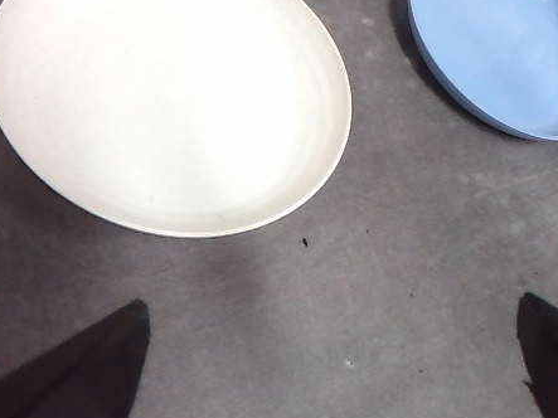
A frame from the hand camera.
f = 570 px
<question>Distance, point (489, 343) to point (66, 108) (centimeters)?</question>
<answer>28.5 cm</answer>
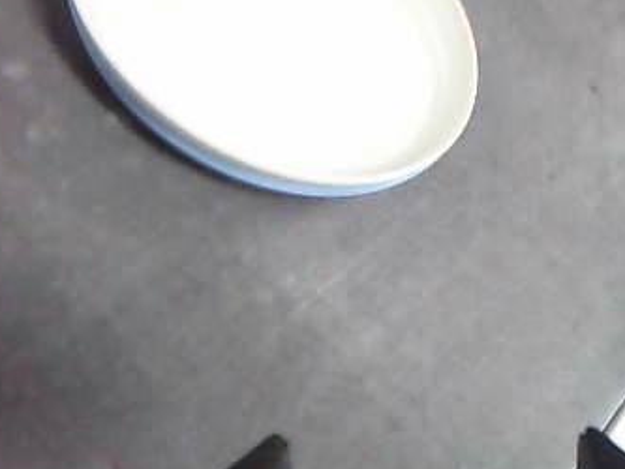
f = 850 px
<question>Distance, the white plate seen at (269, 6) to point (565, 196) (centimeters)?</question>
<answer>18.9 cm</answer>
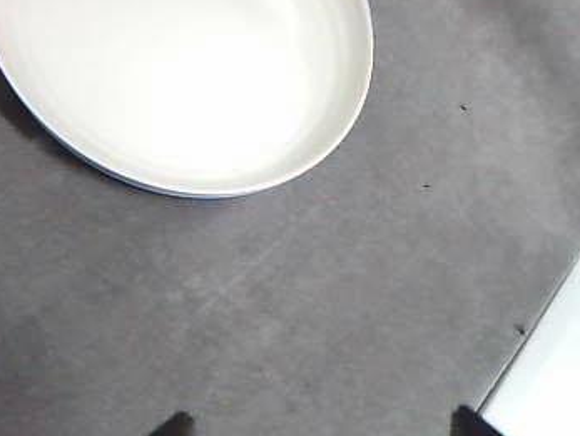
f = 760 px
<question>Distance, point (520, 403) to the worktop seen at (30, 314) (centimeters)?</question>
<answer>27.1 cm</answer>
